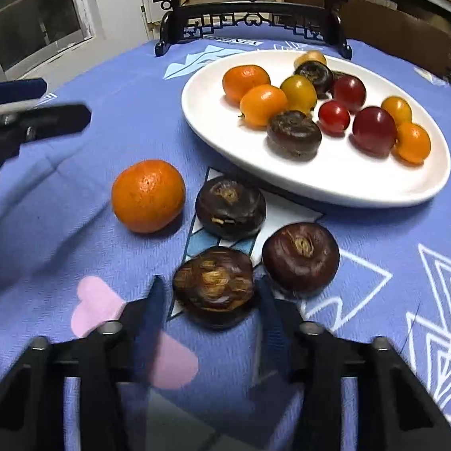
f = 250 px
- estimated width of the tangerine: 4 cm
- the tangerine distance from viewpoint: 13 cm
- camera depth of the tablecloth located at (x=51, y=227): 16 cm
